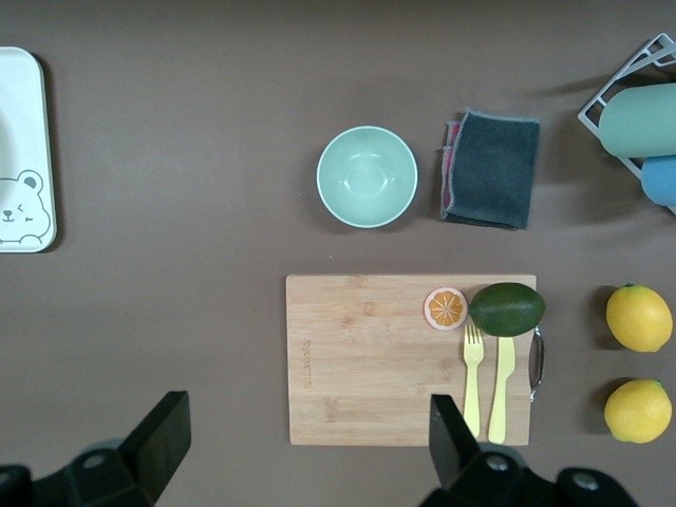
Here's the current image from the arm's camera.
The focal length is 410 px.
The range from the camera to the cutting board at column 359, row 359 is 55cm.
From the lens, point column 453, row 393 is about 55cm away.
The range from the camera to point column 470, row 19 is 52cm.
